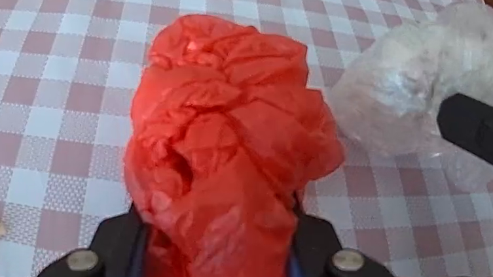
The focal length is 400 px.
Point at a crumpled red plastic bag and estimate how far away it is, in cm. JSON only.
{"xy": [224, 148], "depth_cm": 9.1}
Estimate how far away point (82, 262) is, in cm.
7.4
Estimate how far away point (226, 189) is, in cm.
8.4
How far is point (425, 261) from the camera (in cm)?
13.8
